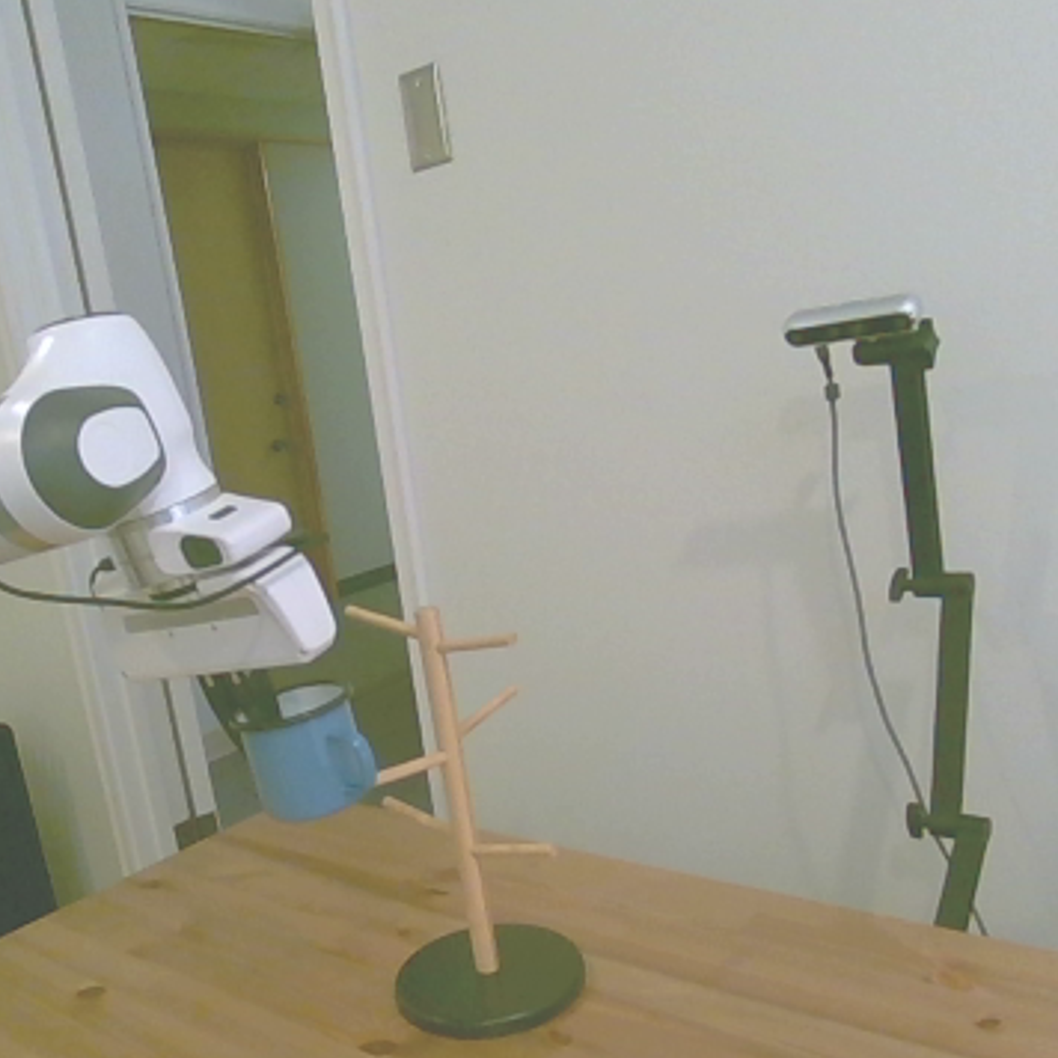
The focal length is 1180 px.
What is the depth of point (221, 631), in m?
0.820
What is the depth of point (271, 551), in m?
0.788
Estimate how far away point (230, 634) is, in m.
0.817
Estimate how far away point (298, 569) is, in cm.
79.0
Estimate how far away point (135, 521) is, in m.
0.778
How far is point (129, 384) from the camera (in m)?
0.753
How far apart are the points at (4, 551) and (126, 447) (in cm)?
10.0
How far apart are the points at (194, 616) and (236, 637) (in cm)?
3.9
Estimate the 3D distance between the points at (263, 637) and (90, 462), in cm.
17.0
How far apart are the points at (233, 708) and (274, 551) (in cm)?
13.9
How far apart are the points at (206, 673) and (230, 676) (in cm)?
2.3
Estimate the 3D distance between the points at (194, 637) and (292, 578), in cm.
10.2
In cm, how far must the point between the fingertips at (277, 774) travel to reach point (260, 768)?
1.6
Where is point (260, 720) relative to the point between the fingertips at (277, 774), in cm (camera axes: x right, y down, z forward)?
-0.7, -4.2, -3.5
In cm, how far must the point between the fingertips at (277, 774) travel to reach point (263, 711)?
5.9
